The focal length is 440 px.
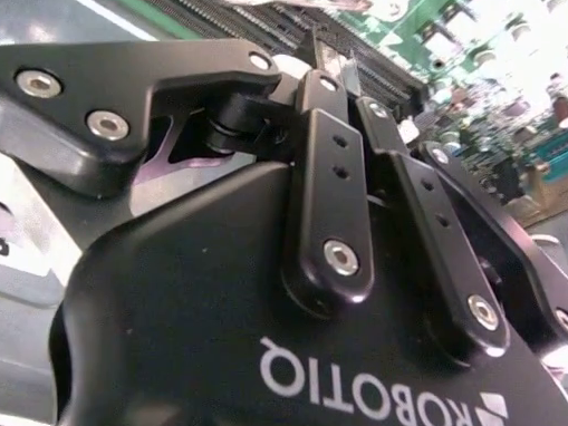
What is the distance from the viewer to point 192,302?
0.217 feet

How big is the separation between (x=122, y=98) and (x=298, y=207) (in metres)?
0.04

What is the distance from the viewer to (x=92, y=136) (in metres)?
0.08

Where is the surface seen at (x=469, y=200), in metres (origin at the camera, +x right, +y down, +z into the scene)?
(0.050, -0.004, 0.120)

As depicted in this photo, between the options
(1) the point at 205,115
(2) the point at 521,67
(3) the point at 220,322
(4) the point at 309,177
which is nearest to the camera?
(3) the point at 220,322

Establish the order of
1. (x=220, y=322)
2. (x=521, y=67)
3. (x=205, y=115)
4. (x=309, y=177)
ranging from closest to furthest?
1. (x=220, y=322)
2. (x=309, y=177)
3. (x=205, y=115)
4. (x=521, y=67)

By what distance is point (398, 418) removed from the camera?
2.68 inches

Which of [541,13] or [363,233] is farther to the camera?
[541,13]

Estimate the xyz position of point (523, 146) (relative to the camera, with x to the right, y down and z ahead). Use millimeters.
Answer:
(122, -34, 225)

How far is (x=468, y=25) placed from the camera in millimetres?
175

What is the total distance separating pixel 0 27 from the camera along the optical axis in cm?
16.2

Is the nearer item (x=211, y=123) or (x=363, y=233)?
(x=363, y=233)

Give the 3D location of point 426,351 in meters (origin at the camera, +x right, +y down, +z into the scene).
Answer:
(0.025, 0.025, 0.080)

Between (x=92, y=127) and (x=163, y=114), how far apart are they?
1.19 inches

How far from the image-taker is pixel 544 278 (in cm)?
10.9

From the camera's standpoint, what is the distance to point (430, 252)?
9.1cm

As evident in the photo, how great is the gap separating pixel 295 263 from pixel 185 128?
6.7 centimetres

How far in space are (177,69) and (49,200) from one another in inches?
1.67

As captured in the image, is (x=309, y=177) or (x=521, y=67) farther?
(x=521, y=67)

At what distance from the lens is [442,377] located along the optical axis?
0.253ft

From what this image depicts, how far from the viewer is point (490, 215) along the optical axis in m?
0.12

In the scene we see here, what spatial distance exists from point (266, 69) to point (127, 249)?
73 mm

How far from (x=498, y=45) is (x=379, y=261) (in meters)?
0.14
